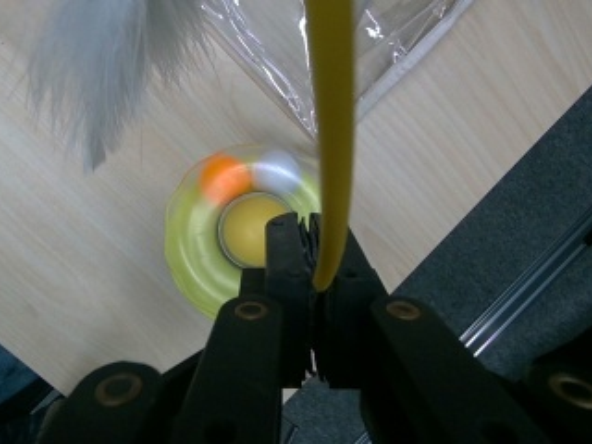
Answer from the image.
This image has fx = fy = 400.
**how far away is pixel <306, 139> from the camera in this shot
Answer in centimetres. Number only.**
31.4

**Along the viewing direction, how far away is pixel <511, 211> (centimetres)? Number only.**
112.5

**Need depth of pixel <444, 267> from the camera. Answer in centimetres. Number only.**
109.5

